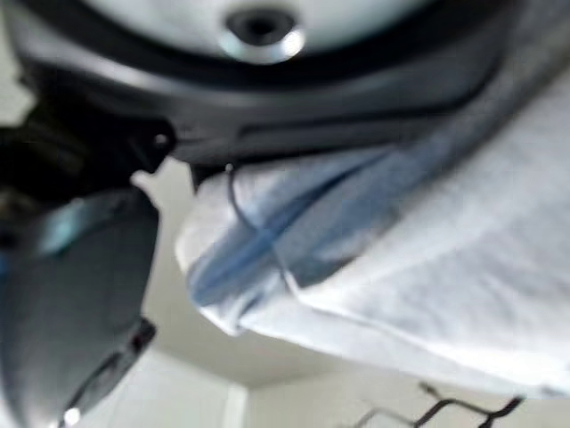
Which lies at the greater depth: the spot at (228, 86) or the spot at (419, 156)?
(a) the spot at (228, 86)
(b) the spot at (419, 156)
(b) the spot at (419, 156)
What's the distance to the spot at (550, 343) from the camera position?
(a) 28.3 cm
(b) 13.0 cm
(c) 6.0 cm
(c) 6.0 cm
If I'm looking through this camera, how far away is the spot at (501, 218)?
(a) 6.4 cm
(b) 10.3 cm
(a) 6.4 cm
In this picture, how far from the camera is the spot at (349, 111)?
(a) 12.0 cm
(b) 2.6 cm
(c) 5.6 cm
(d) 25.8 cm
(c) 5.6 cm
The spot at (52, 201) nearer to the lens than the spot at (140, 254)?
(a) No
(b) Yes
(b) Yes
dist the spot at (419, 156) to the spot at (550, 343)?
(a) 3.7 cm
(b) 5.3 cm
(b) 5.3 cm
